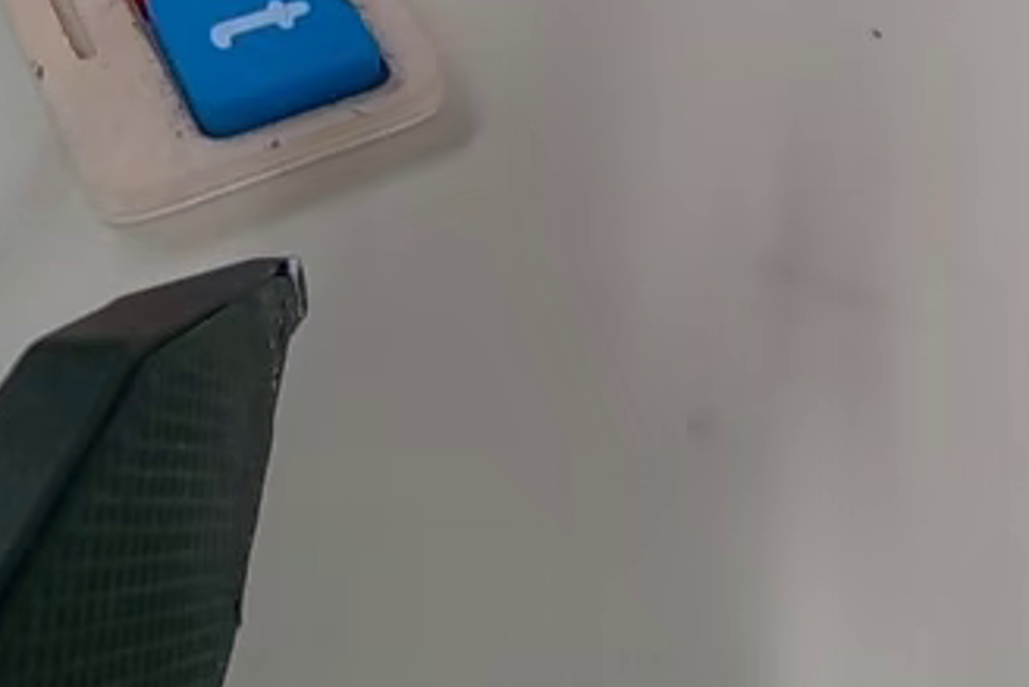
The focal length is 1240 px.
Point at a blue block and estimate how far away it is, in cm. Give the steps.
Location: (265, 42)
Opposite edges: (169, 68), (354, 7)
Span in pixels = √((354 - 169)² + (68 - 7)²) = 195 px
Real span ≈ 3.1 cm
Distance = focal length × real span / span in pixels = 1240 × 3.1 / 195 = 19.7 cm
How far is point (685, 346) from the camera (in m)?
0.20
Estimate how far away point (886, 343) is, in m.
0.21
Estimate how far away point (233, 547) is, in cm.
8.7
